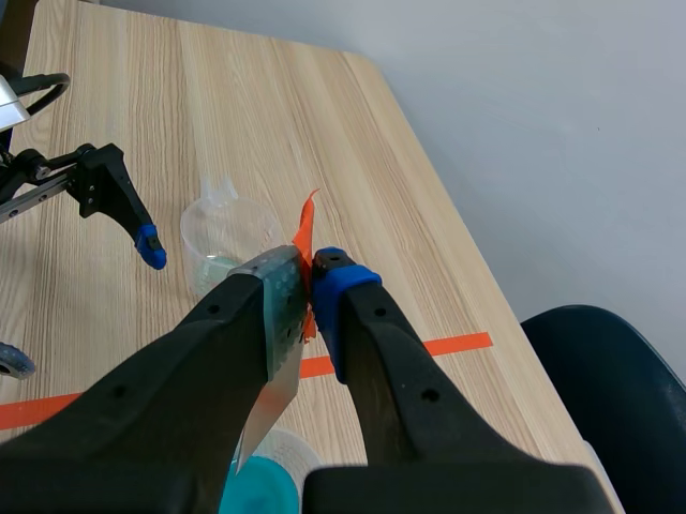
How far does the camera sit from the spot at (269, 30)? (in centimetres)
~91.7 centimetres

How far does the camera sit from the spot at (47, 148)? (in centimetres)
~48.8 centimetres

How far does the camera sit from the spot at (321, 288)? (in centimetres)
~11.5 centimetres

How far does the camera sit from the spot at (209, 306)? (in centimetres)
~9.0 centimetres

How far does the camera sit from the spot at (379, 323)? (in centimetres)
~8.5 centimetres

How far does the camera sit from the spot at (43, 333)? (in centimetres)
~37.1 centimetres

